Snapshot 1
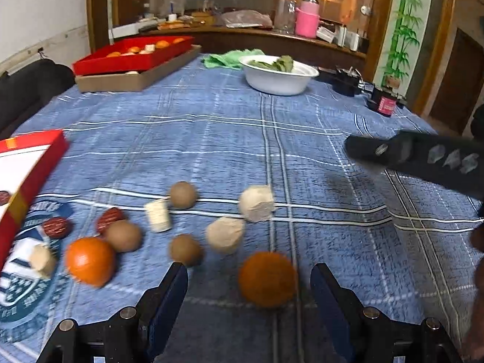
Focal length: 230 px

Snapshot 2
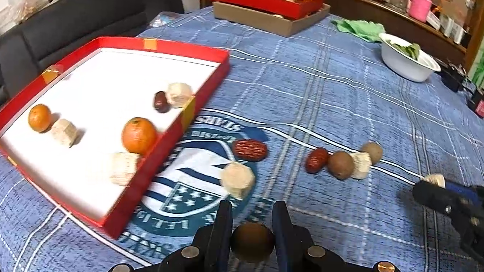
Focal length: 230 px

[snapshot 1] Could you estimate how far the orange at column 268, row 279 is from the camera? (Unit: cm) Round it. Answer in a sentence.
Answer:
It's 12 cm away.
